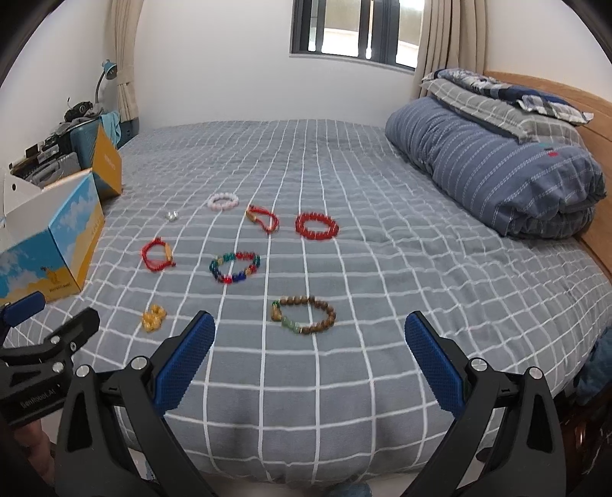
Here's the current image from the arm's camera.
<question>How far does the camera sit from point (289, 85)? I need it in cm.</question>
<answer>I'd say 102.0cm.</answer>
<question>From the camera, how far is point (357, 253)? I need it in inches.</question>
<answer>13.3in or so.</answer>
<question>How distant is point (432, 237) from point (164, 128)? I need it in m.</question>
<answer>Somewhere around 1.431m.</answer>
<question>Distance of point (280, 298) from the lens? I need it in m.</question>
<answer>Around 0.262m.</answer>
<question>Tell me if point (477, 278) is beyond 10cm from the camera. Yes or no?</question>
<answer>Yes.</answer>
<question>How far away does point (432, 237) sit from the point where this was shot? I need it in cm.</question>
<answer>Maybe 37.3cm.</answer>
